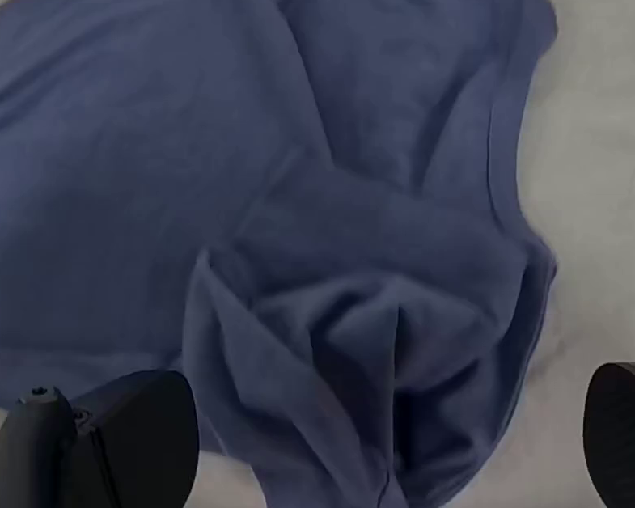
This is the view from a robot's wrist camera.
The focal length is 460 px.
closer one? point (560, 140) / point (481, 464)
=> It looks like point (481, 464) is nearer.
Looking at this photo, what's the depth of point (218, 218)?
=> Depth: 243 mm.
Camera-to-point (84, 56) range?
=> It's about 354 mm away.
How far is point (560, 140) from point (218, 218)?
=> Approximately 190 mm.
